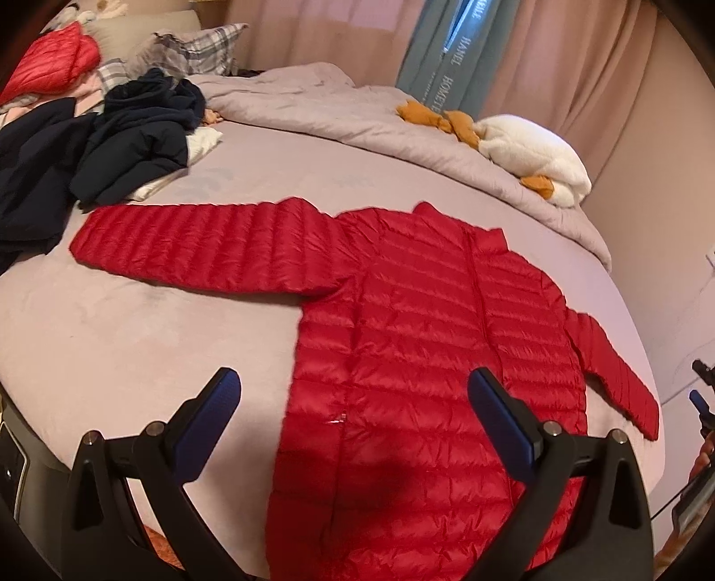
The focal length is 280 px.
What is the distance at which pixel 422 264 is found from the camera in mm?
364

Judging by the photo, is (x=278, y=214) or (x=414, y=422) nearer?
(x=414, y=422)

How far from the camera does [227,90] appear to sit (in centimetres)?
58.6

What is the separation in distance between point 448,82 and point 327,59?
61.7cm

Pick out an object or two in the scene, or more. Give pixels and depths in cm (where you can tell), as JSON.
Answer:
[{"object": "white goose plush", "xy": [536, 157], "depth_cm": 65.9}, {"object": "folded grey duvet", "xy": [335, 112], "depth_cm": 66.3}, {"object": "plaid pillow", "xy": [192, 49]}]

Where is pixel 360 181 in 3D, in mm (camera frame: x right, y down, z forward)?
(6, -227, 529)

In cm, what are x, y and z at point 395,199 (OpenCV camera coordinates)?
(7.5, -18.2, 51.5)

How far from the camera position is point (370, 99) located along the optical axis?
0.916m

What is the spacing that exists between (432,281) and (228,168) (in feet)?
1.426

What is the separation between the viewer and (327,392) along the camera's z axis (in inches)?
8.72

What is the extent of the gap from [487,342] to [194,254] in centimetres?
36.6

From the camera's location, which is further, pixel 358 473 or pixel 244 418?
pixel 244 418

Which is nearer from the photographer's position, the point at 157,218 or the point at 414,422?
the point at 414,422

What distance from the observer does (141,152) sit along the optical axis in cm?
31.7

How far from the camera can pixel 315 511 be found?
154 mm

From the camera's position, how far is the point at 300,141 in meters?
0.614

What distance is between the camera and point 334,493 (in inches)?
6.58

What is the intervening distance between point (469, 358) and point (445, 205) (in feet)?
1.292
